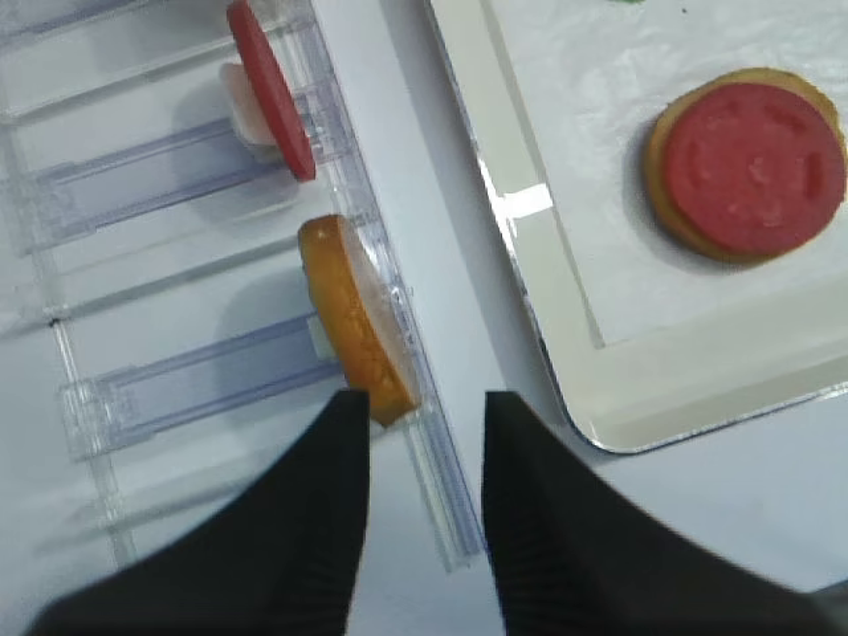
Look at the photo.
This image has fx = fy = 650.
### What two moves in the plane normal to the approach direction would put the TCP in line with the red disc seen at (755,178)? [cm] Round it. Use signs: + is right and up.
(16, 1)

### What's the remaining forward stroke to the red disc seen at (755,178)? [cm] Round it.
20

